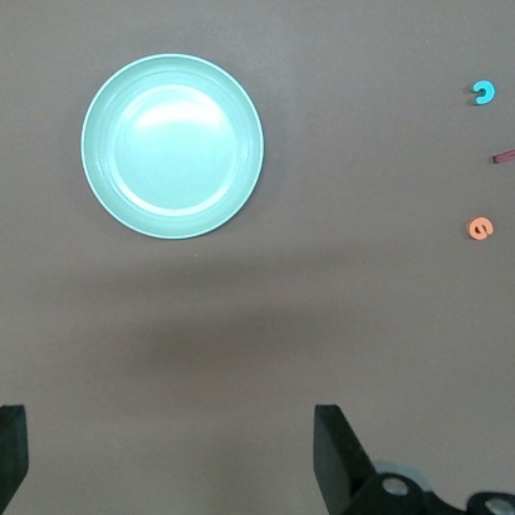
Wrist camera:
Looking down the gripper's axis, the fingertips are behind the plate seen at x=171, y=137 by 39.0 cm.
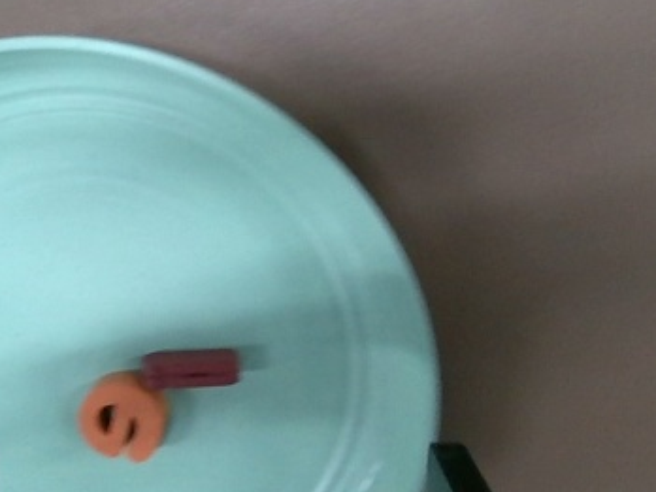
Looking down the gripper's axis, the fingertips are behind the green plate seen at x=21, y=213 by 4.5 cm.
